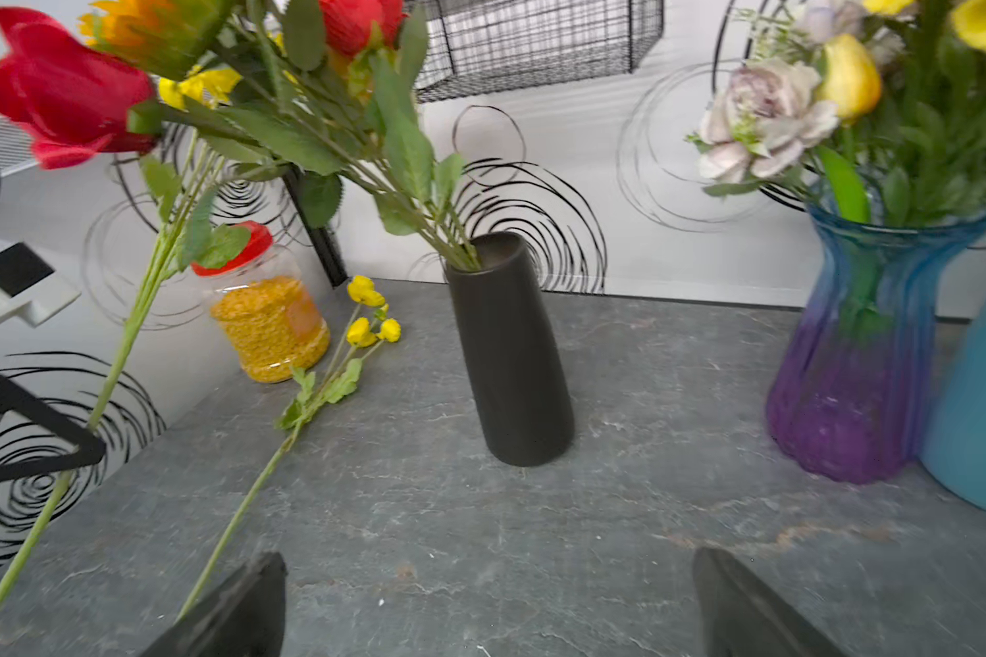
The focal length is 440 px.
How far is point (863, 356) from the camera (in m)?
0.322
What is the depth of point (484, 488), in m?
0.446
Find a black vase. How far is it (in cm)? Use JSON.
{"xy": [501, 315], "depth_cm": 36.3}
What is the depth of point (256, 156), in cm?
25.5
